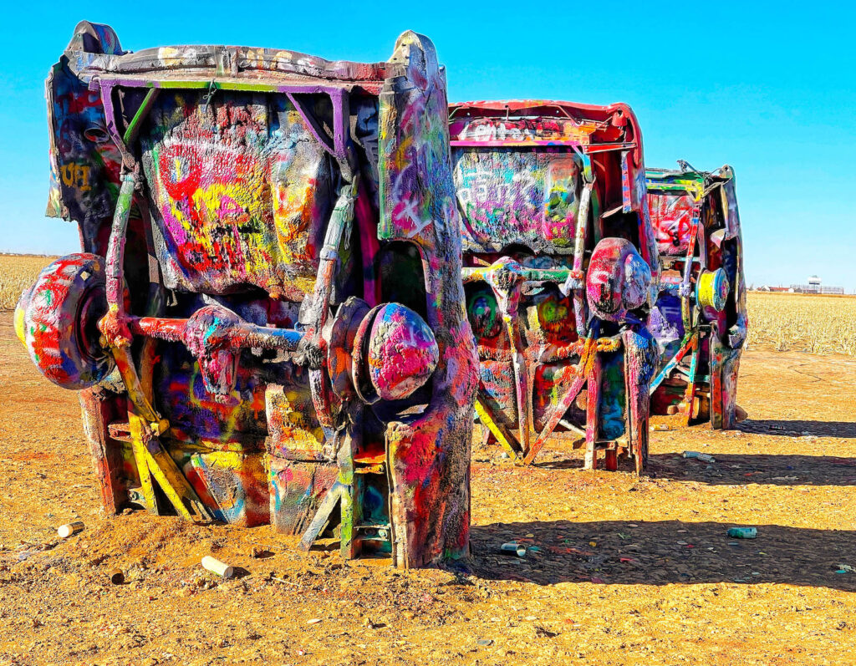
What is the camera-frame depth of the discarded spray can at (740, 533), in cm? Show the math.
Edges: (726, 532), (757, 533)
Physical span across the view ≈ 19.9 cm
Apparent span = sqrt((757 - 726)^2 + (533 - 532)^2) = 31 px
Focal length ≈ 880 px
Depth = focal length * physical span / apparent span = 880 * 19.9 / 31 = 564.9 cm
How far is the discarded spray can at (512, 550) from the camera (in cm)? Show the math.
Edges: (500, 546), (526, 552)
Physical span across the view ≈ 15.1 cm
Apparent span = sqrt((526 - 500)^2 + (552 - 546)^2) = 27 px
Depth = focal length * physical span / apparent span = 880 * 15.1 / 27 = 492.1 cm
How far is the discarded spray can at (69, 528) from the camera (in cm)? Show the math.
Edges: (57, 533), (84, 525)
Physical span across the view ≈ 16.4 cm
Apparent span = sqrt((84 - 57)^2 + (533 - 525)^2) = 28 px
Depth = focal length * physical span / apparent span = 880 * 16.4 / 28 = 515.4 cm
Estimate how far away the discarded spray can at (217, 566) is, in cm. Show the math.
Edges: (201, 559), (232, 575)
Physical span across the view ≈ 16.9 cm
Apparent span = sqrt((232 - 201)^2 + (575 - 559)^2) = 35 px
Depth = focal length * physical span / apparent span = 880 * 16.9 / 35 = 424.9 cm
